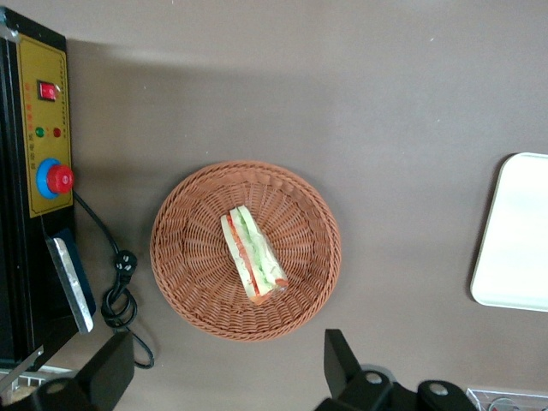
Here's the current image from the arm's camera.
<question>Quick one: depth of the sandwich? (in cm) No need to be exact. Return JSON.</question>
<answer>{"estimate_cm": 48}</answer>
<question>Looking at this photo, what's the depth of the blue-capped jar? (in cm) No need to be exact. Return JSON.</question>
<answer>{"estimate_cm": null}</answer>
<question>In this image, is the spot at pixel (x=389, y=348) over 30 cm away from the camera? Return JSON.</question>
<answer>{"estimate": true}</answer>
